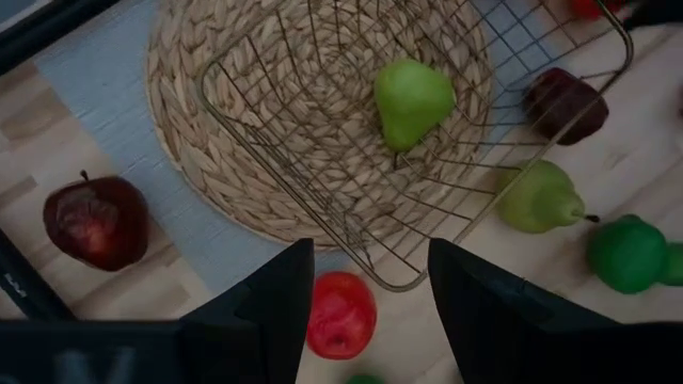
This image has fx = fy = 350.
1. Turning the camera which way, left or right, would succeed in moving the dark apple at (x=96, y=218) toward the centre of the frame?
Left.
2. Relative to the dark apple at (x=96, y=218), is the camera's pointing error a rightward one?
Yes.
